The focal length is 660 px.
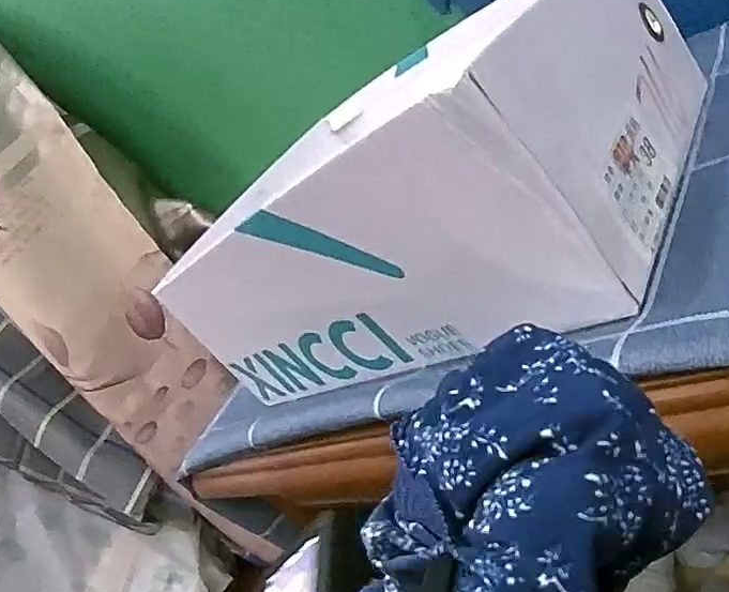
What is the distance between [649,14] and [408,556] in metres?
0.33

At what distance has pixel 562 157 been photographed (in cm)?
22.6

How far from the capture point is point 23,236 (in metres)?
0.88

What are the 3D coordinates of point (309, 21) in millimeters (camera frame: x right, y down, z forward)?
(-72, -300, 683)

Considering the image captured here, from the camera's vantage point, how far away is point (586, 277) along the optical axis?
233 millimetres

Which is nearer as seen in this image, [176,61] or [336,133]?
[336,133]

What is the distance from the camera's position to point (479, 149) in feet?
0.72

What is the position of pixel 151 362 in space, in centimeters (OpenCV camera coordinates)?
(-31.8, 8.7, 94.1)

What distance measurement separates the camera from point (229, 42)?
76.0 cm

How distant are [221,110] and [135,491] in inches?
25.97

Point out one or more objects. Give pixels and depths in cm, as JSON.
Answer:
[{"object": "navy floral underwear", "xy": [537, 473], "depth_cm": 10.2}]

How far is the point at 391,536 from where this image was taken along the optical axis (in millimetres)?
120

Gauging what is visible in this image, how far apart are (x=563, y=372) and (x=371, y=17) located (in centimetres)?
60.6

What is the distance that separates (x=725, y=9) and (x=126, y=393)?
884 mm

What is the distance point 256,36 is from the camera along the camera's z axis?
735mm

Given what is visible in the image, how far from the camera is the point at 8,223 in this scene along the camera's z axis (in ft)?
2.87

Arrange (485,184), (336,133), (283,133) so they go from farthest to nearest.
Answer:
(283,133) → (336,133) → (485,184)
